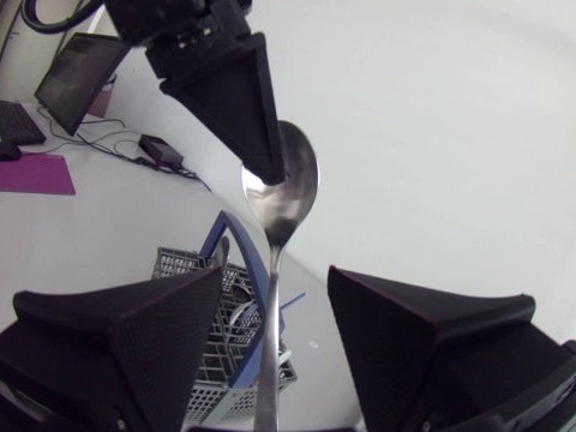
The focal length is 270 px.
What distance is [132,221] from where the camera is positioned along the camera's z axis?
583 millimetres

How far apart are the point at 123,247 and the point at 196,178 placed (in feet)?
2.074

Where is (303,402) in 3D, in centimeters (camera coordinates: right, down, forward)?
(2.7, 30.2, 36.6)

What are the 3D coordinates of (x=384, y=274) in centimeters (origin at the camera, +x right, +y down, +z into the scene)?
(27.1, 16.5, 72.3)

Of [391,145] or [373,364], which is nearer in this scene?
[373,364]

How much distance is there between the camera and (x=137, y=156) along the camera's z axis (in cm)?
97.0

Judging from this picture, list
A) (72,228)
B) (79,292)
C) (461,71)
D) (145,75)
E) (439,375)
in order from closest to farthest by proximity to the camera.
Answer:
(439,375)
(79,292)
(72,228)
(461,71)
(145,75)

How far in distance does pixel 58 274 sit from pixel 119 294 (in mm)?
423

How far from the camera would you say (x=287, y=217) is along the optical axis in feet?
0.510

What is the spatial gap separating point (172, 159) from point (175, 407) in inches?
43.30

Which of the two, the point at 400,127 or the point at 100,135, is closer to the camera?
the point at 400,127

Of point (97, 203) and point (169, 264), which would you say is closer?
point (169, 264)

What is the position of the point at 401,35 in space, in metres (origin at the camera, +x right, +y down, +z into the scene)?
(0.367, -0.564, 0.671)

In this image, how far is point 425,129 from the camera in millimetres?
659

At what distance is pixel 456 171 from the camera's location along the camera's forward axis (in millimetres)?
620

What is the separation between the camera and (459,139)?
2.008ft

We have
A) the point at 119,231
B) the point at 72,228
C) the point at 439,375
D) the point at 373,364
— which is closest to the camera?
the point at 439,375

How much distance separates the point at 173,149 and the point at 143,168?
0.241 m

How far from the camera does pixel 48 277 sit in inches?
11.85

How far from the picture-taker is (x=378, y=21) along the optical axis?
703 mm

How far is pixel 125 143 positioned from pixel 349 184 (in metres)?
0.971

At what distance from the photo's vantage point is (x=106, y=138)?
0.961 metres

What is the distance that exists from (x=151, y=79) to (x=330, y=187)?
4.407 feet
